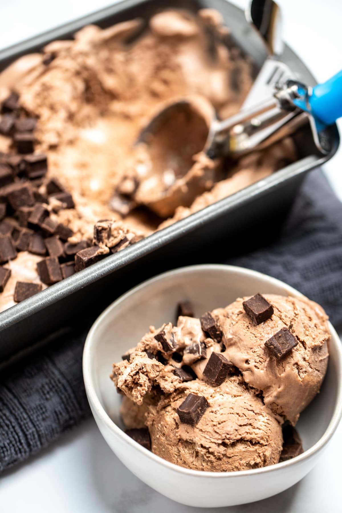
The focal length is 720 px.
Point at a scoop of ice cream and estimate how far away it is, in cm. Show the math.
Pixel: (217, 430)
Edges: (147, 423), (281, 435)
Size in the image = sqrt((281 - 147)**2 + (435 - 423)**2) = 135 px
Actual size ~ 5.5 cm
Distance = focal length * actual size / size in the image = 720 * 5.5 / 135 = 29.3 cm
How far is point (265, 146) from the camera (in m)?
0.397
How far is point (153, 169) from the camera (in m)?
0.413
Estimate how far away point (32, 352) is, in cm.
35.4
